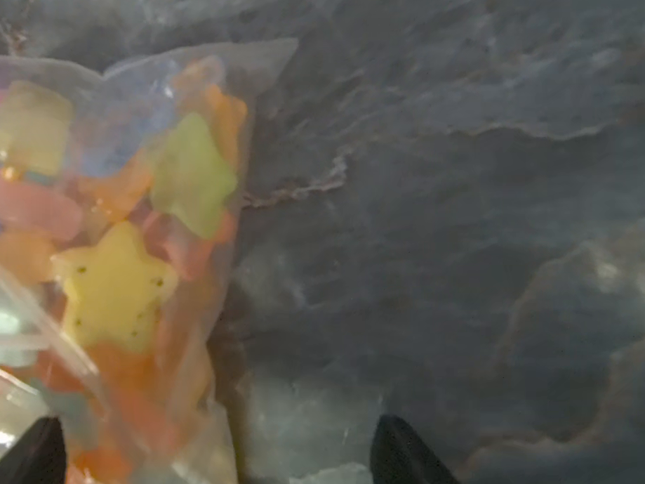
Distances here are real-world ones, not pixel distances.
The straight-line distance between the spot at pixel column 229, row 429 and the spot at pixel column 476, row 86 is 87 mm.
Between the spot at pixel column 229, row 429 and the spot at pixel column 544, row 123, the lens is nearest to the spot at pixel column 544, row 123.
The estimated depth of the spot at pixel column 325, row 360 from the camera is 107 mm.
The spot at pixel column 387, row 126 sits 91 mm from the camera.
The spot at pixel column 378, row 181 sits 94 mm from the camera.
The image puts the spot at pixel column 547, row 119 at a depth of 88 mm.
